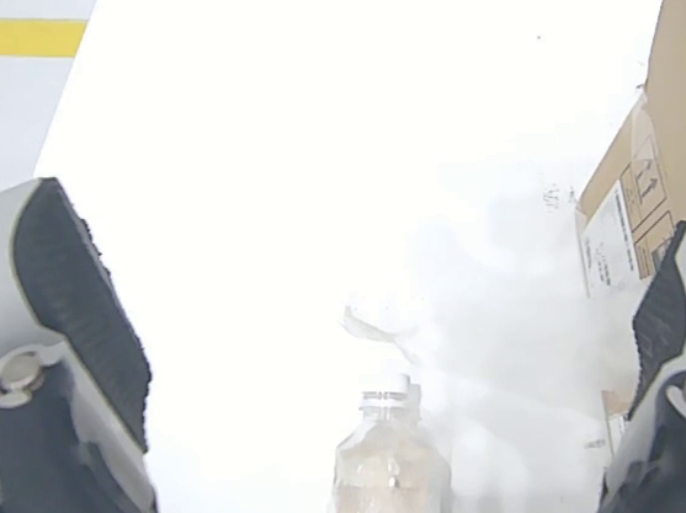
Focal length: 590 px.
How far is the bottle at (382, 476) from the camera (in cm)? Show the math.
Real size ≈ 6.8 cm
Endpoints: (333, 473), (449, 481)
Apparent size = sqrt((449 - 333)^2 + (481 - 473)^2) = 116 px
Distance = focal length * real size / apparent size = 590 * 6.8 / 116 = 34.6 cm
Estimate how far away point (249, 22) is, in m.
0.498
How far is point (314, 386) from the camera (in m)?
0.383
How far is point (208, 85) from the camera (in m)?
0.476
